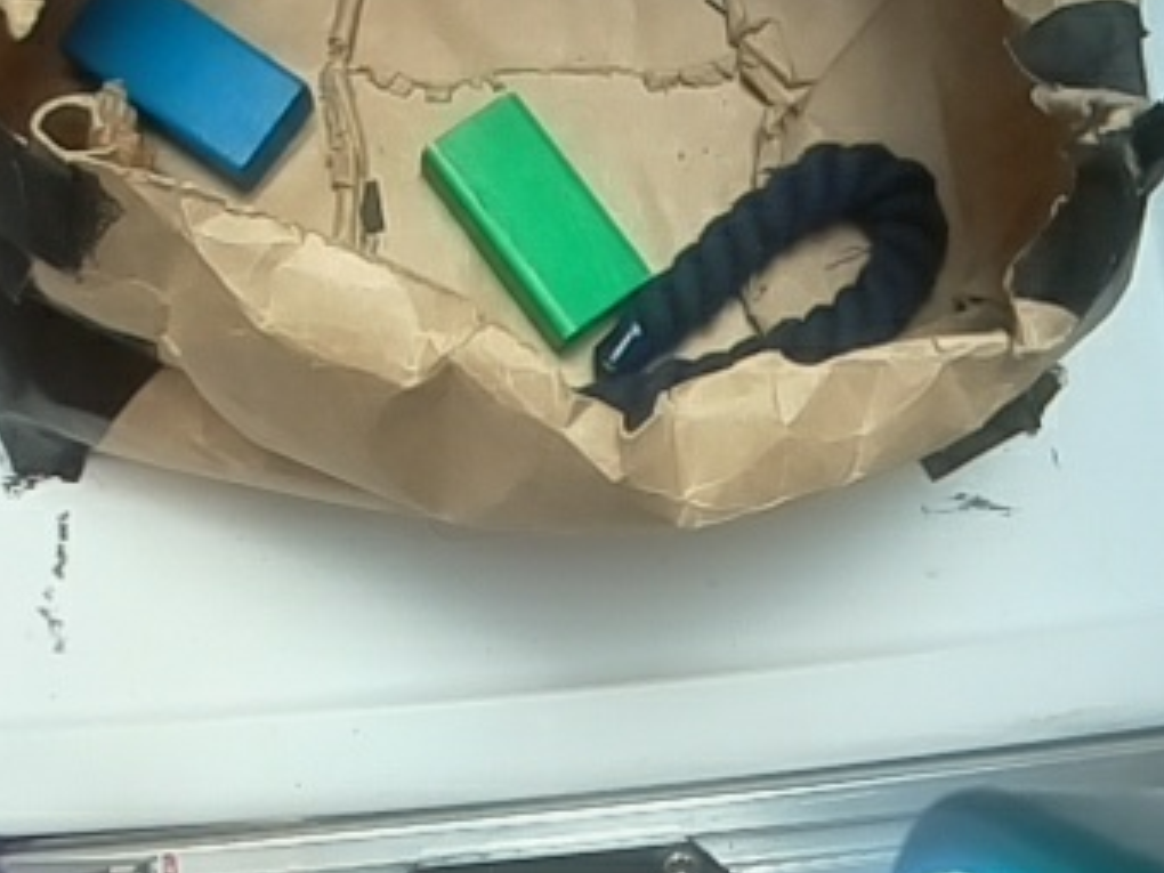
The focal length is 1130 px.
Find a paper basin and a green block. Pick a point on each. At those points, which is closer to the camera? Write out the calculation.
Paper basin: at (419, 395), depth ≈ 20.1 cm
Green block: at (542, 220), depth ≈ 29.3 cm
Comparison: 20.1 < 29.3
Answer: paper basin
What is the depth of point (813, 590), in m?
0.295
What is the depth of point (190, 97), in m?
0.299
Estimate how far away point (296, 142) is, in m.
0.307
